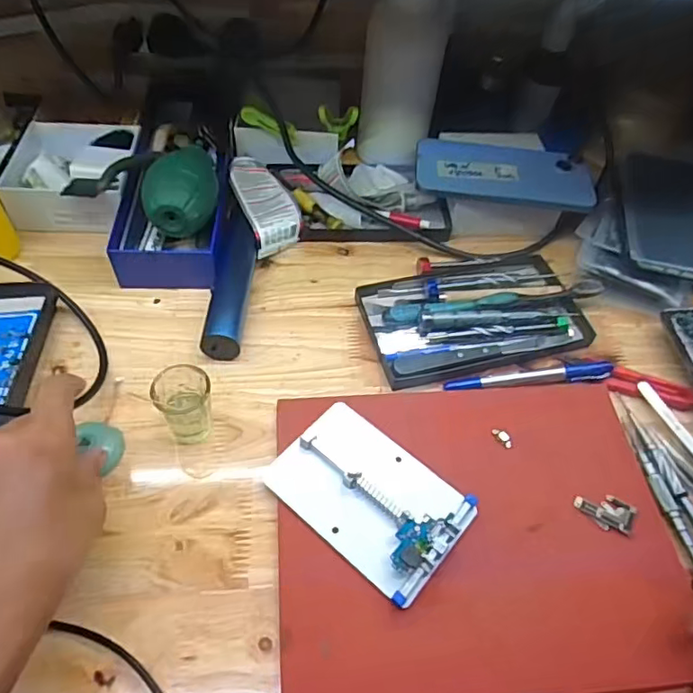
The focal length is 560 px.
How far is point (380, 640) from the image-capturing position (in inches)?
12.27

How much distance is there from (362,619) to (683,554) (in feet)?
0.676

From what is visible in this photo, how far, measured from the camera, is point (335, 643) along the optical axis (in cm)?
30.9

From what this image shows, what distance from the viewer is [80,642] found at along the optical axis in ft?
0.997

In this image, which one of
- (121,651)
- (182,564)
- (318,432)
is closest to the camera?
(121,651)

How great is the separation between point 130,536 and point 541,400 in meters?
0.294

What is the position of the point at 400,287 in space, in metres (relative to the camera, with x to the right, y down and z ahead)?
(0.045, -0.050, 0.472)

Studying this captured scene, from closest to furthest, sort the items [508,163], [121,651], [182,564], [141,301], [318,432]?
[121,651]
[182,564]
[318,432]
[141,301]
[508,163]

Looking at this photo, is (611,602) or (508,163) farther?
(508,163)

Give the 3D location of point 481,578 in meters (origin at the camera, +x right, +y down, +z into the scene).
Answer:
(0.081, 0.139, 0.332)

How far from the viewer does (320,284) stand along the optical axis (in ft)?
1.573

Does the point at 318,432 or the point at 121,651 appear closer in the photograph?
the point at 121,651

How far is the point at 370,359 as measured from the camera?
17.03 inches

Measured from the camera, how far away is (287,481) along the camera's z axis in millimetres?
359

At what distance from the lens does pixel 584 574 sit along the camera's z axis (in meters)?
0.338

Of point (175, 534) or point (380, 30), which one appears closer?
point (175, 534)

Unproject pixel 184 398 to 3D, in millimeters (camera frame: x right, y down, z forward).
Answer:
(-110, 35, 375)

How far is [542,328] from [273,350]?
0.214 m

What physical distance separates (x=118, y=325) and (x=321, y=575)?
25.0 centimetres

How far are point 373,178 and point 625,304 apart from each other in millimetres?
254

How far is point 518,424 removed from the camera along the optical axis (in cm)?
39.4

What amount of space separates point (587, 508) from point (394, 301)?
8.41 inches

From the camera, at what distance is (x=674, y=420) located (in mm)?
404
